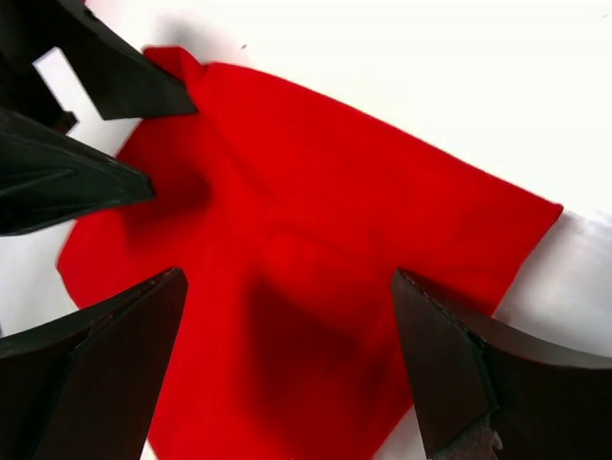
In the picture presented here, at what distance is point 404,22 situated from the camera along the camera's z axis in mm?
170

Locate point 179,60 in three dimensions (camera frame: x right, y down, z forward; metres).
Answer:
(-0.081, -0.108, 0.245)

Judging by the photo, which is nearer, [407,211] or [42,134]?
[407,211]

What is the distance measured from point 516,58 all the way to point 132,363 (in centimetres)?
16.4

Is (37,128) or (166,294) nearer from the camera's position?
(166,294)

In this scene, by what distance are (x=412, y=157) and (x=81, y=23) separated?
20.9 cm

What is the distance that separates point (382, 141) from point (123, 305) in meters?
0.119

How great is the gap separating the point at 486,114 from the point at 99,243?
0.257 meters

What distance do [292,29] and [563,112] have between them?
0.144m

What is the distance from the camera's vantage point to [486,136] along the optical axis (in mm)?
148

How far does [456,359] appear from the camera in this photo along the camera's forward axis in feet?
0.290

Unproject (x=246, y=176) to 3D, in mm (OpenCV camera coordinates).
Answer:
(-33, -29, 211)

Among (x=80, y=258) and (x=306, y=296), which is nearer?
(x=306, y=296)

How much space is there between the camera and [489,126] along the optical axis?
0.147m

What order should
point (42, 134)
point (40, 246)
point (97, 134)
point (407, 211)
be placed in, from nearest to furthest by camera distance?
1. point (407, 211)
2. point (42, 134)
3. point (97, 134)
4. point (40, 246)

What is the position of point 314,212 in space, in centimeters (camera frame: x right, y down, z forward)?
(0.4, -0.8, 17.7)

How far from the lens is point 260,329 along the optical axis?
7.35 inches

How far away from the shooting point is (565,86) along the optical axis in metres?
0.132

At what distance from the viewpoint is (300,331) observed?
175 mm

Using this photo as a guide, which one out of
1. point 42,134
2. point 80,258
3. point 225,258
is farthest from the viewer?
point 80,258

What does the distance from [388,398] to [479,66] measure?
134 mm

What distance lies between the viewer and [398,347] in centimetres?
14.8

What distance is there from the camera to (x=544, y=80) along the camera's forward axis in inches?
5.34
